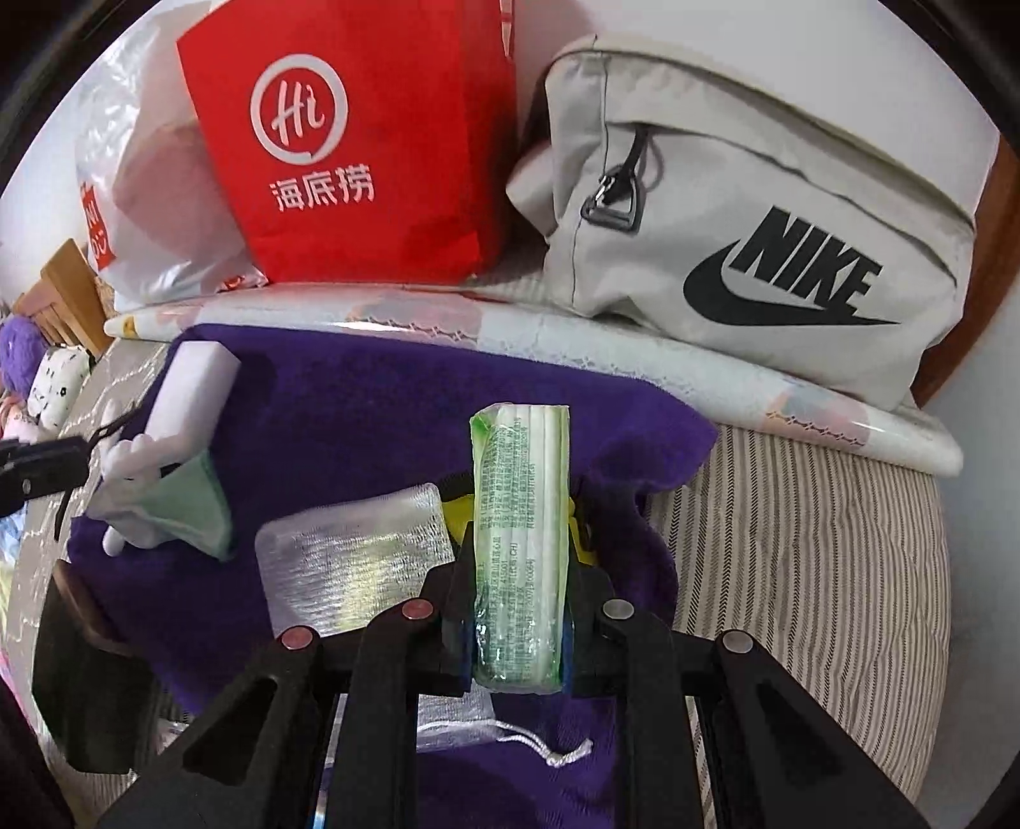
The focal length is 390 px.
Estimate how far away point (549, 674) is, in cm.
8.2
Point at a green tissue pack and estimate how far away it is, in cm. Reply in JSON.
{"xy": [520, 542], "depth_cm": 9.0}
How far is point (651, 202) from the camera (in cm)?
16.9
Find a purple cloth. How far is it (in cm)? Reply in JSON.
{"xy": [396, 408], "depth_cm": 20.7}
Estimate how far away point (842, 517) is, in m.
0.18
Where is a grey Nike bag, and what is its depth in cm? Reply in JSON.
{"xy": [753, 242], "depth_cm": 15.6}
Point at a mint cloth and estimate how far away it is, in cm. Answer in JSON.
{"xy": [190, 503], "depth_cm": 15.6}
